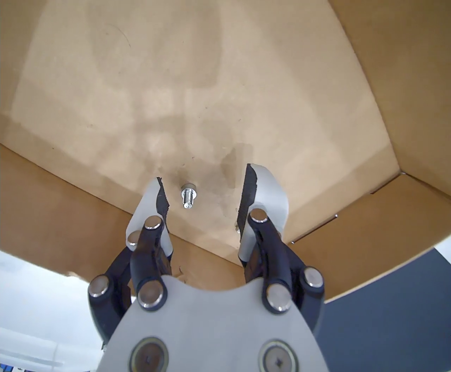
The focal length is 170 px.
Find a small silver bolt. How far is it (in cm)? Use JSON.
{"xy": [188, 189], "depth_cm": 13.5}
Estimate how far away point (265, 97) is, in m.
0.106
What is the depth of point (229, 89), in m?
0.103
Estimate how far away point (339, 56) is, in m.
0.094
